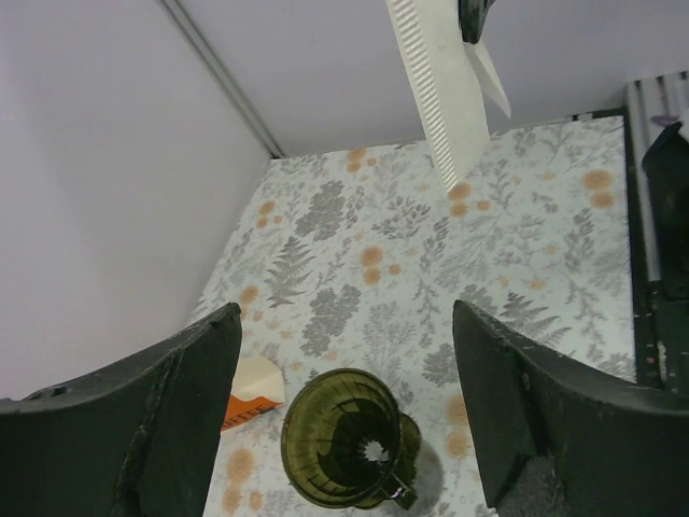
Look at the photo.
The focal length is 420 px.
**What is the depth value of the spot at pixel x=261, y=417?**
The depth is 0.612 meters.

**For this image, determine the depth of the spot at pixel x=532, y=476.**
Roughly 0.086 meters.

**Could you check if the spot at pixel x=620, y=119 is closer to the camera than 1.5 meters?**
yes

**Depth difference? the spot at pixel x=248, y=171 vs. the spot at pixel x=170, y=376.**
The spot at pixel x=248, y=171 is 0.867 meters farther back.

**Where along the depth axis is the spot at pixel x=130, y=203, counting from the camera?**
Around 0.706 meters.

